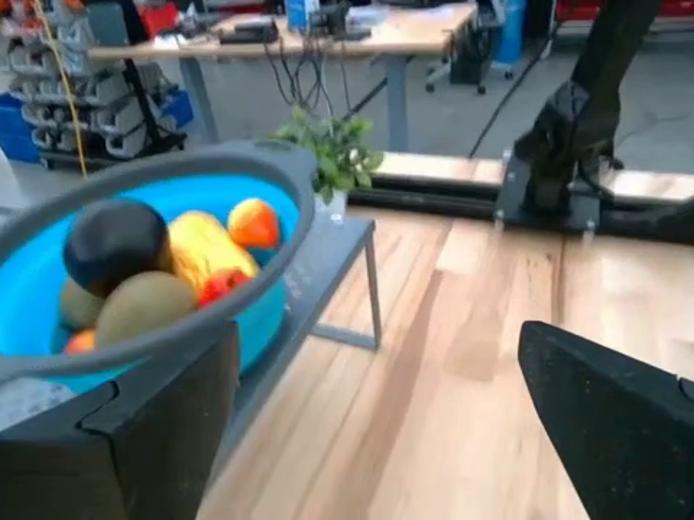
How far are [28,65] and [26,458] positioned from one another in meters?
3.405

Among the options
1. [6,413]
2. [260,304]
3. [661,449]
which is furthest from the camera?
[260,304]

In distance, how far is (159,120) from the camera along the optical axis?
2995 mm

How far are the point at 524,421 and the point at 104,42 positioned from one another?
2.693 metres

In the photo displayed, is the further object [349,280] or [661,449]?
[349,280]

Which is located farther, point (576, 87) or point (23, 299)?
point (576, 87)

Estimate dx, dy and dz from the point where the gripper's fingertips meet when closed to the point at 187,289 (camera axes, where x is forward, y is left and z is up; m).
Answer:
(0.128, 0.090, 0.005)

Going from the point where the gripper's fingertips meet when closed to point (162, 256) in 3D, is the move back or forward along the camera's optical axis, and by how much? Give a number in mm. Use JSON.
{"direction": "forward", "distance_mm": 142}

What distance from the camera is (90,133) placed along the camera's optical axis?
9.257 ft

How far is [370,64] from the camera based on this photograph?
138.77 inches

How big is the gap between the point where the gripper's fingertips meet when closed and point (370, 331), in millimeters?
391

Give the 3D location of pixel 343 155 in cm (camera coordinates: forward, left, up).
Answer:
(60.4, 0.5, 13.5)

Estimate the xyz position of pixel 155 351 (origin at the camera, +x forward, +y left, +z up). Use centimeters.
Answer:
(18.5, 7.6, -3.7)

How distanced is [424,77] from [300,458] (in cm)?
352.8

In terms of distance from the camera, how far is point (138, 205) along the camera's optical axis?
0.253 meters

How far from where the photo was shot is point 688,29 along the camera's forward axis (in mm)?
3568

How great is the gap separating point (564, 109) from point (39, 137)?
3344mm

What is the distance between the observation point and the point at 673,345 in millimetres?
441

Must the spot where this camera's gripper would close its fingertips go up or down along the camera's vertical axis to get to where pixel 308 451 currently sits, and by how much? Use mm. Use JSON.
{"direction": "down", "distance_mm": 141}

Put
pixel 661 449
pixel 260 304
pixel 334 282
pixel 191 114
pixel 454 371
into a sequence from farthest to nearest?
1. pixel 191 114
2. pixel 454 371
3. pixel 334 282
4. pixel 260 304
5. pixel 661 449

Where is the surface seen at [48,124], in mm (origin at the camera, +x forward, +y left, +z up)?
(2850, 1845, 835)

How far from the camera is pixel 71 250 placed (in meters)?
0.240

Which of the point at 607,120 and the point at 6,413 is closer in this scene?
the point at 6,413

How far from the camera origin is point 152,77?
9.569 feet

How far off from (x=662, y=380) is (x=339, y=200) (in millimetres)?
596

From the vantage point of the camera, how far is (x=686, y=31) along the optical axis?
3.600m

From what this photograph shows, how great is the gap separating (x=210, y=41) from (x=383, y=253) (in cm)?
193.6
